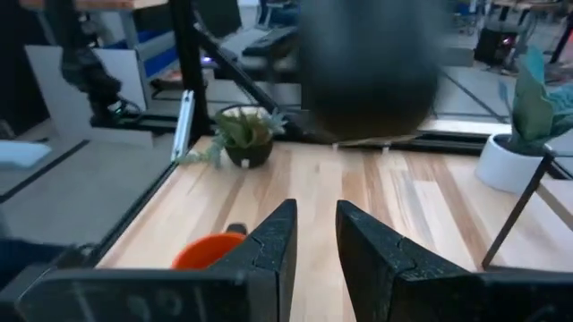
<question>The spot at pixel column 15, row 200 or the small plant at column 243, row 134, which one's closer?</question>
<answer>The small plant at column 243, row 134.</answer>
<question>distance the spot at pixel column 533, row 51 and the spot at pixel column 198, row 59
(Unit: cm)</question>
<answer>Approximately 62cm.</answer>
